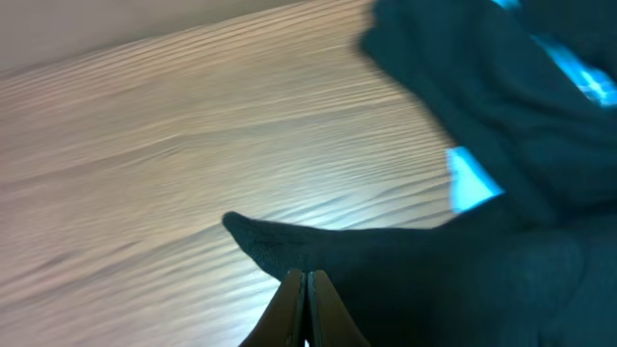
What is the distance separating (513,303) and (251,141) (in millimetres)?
257

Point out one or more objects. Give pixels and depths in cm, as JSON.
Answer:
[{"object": "black shirt", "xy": [405, 270], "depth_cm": 24.6}, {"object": "light blue cloth", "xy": [470, 179], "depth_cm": 26.8}]

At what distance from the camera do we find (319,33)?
36.0 cm

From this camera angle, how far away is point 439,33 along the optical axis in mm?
309

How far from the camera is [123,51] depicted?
38.7cm

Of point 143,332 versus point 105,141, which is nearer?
point 143,332

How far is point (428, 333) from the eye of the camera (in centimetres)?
22.9

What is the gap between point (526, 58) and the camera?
28.1cm

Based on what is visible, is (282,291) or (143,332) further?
(143,332)

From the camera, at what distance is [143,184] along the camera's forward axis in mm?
312

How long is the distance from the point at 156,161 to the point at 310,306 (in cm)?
29.2

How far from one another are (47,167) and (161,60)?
0.562 ft

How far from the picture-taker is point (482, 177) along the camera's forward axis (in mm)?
265

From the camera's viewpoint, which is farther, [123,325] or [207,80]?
[207,80]

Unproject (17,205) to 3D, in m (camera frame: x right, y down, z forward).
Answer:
(-0.297, 0.035, 0.320)

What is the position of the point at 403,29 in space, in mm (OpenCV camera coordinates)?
(102, -149, 325)

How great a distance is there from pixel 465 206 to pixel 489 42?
0.159 m

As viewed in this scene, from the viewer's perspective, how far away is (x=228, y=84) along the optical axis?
0.347 m
